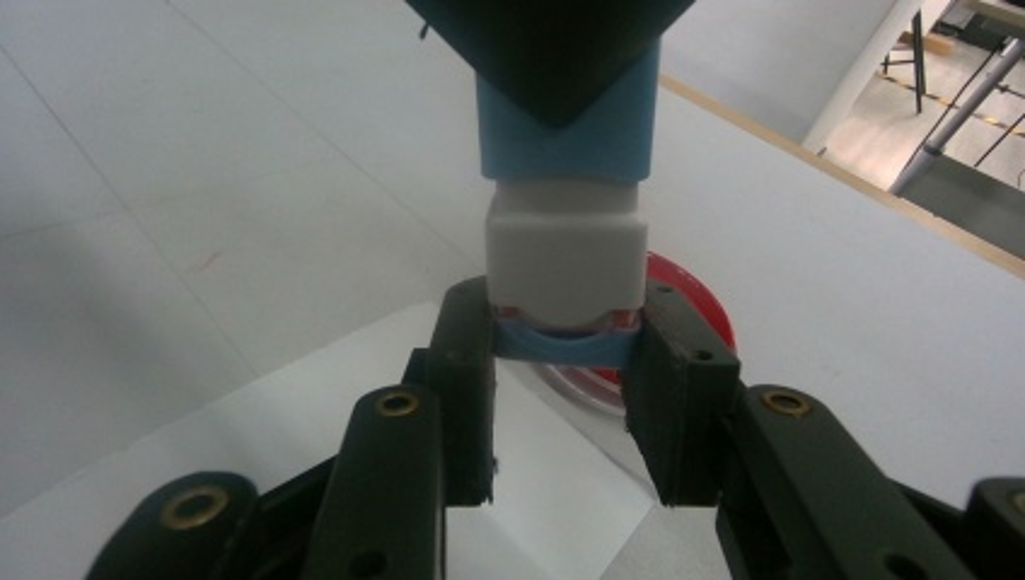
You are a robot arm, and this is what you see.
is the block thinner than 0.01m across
Nope
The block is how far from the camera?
0.085m
